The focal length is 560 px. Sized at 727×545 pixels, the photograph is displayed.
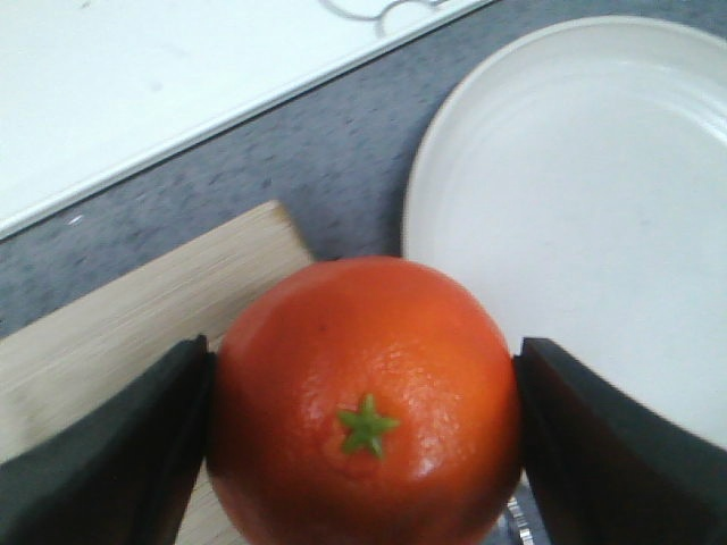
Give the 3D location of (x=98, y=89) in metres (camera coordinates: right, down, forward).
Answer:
(-0.105, -0.062, 0.222)

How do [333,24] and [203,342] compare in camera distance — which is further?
[333,24]

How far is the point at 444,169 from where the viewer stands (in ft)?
0.74

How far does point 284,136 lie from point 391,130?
45 millimetres

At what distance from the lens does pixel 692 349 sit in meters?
0.22

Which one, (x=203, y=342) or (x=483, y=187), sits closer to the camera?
(x=203, y=342)

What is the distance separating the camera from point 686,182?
0.25 meters

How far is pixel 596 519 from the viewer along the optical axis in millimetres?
82

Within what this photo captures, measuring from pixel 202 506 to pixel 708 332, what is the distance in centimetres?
20.2

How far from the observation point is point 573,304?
0.733 feet

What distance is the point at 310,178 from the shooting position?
226 millimetres

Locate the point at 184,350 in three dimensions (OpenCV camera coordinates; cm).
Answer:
(-3.4, 1.9, 10.5)

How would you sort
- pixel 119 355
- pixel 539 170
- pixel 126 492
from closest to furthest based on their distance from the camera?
pixel 126 492
pixel 119 355
pixel 539 170

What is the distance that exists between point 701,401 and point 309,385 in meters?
0.19

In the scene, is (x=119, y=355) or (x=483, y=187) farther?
(x=483, y=187)

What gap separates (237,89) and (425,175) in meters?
0.08

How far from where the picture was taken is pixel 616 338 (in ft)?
0.73

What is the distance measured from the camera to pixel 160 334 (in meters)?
0.18

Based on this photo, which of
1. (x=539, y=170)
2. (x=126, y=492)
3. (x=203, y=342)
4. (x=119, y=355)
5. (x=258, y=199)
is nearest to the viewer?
(x=126, y=492)

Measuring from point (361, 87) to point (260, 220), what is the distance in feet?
0.27

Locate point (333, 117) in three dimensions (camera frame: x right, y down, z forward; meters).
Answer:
(-0.013, -0.055, 0.236)

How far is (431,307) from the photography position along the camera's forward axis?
10.2cm

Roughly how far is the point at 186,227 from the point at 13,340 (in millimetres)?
67
